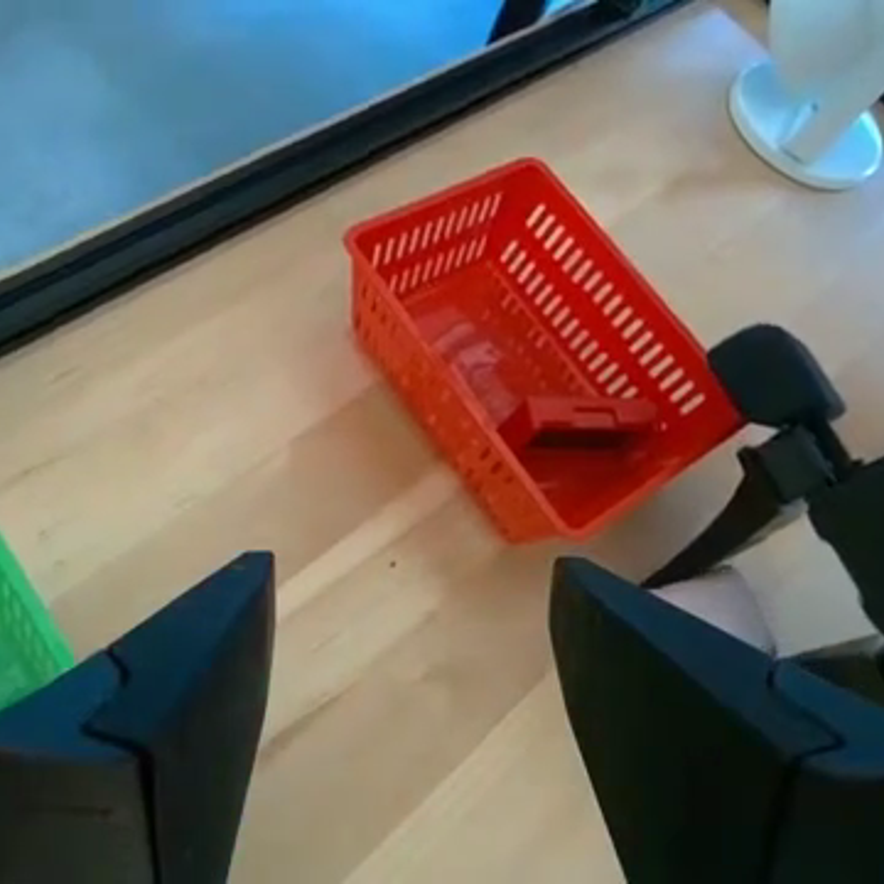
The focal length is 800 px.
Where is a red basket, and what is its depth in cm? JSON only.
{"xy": [507, 310], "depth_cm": 39.2}
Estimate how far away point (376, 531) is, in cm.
33.1
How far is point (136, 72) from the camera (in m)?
1.541
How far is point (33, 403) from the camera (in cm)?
32.1
